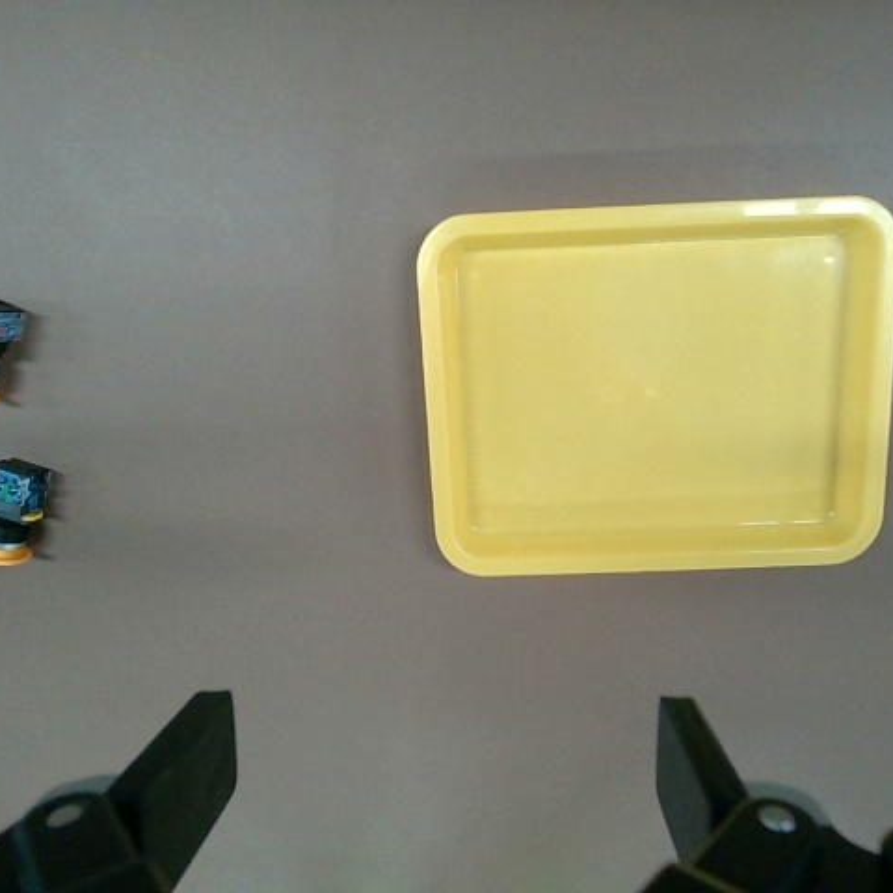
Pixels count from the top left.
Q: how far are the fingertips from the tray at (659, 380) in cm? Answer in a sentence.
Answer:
The tray is 41.1 cm away.
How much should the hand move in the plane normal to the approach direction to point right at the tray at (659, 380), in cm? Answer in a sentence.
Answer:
Go 13.2 cm to the right and 6.7 cm up.
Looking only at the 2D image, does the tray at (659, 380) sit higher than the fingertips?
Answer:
Yes.
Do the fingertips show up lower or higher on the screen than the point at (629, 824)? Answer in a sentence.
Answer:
In the photo, the fingertips appear higher than the point at (629, 824).
